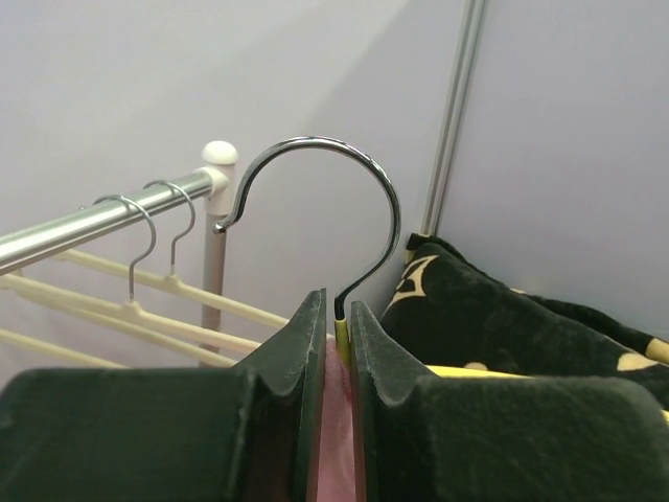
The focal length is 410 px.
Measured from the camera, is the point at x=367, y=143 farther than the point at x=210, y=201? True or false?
true
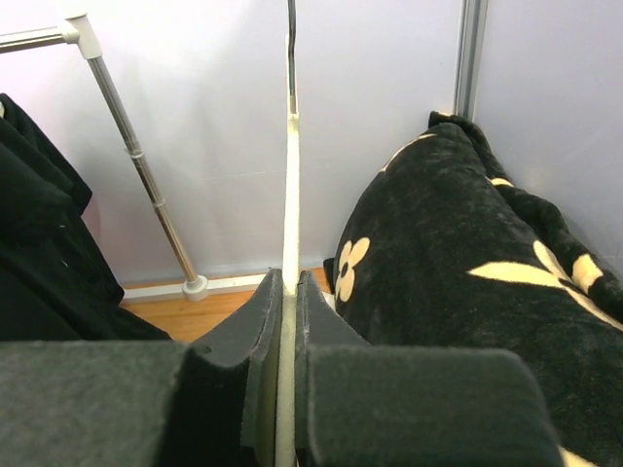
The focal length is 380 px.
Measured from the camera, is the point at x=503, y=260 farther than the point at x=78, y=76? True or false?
false
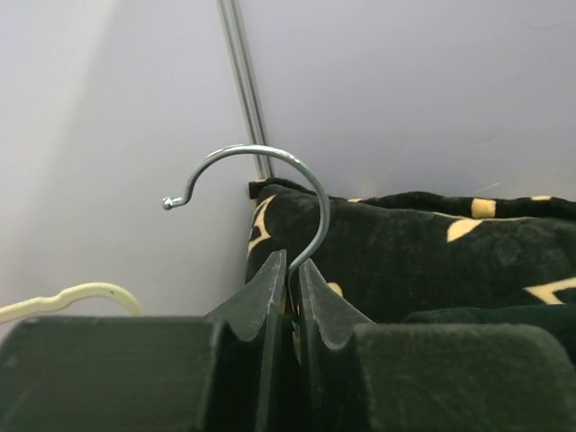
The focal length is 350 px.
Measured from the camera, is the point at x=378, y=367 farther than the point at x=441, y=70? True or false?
false
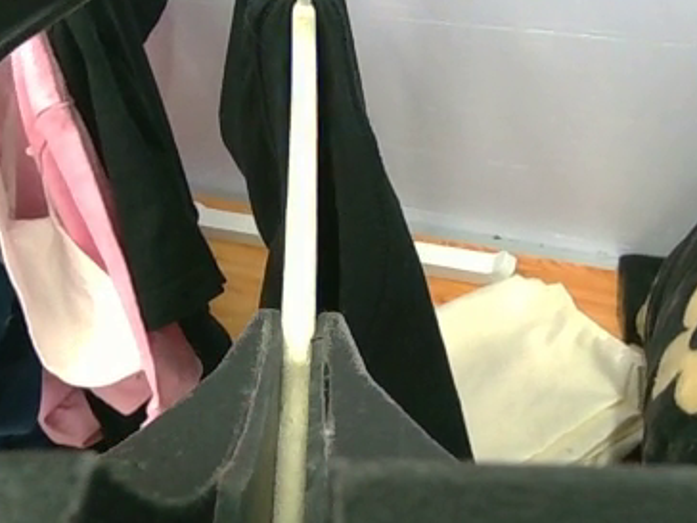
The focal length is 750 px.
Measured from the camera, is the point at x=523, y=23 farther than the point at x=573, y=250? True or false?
false
